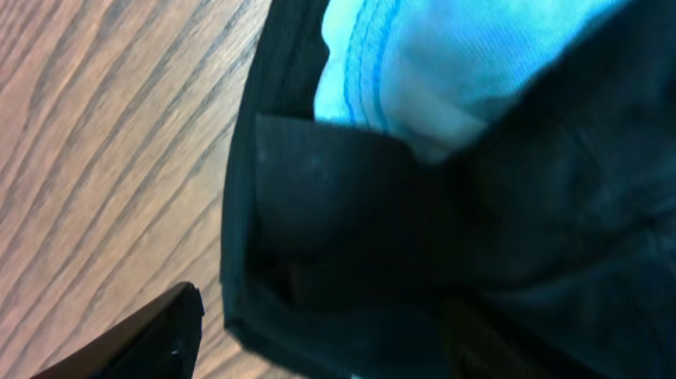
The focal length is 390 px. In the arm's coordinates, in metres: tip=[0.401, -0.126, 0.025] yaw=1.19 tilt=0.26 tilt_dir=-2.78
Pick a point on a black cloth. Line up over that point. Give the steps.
Black cloth: pixel (550, 225)
Spot straight below the gripper: (328, 276)
Gap right in the picture ≈ 0.056 m
Gap up in the picture ≈ 0.019 m
Picture right, in the arm's axes = (cos(yaw), sin(yaw)) = (cos(1.19), sin(1.19)) = (0.372, 0.928)
Picture up, in the arm's axes = (-sin(yaw), cos(yaw)) = (-0.928, 0.372)
Move = gap right · picture right + gap up · picture up = 0.056 · (0.372, 0.928) + 0.019 · (-0.928, 0.372) = (0.003, 0.059) m
Goal = tip + move = (0.401, -0.126) + (0.003, 0.059) = (0.404, -0.067) m
Distance to move = √(0.003² + 0.059²) = 0.059 m
Already lined up (within 0.02 m)? 0.059 ≥ 0.02, so no
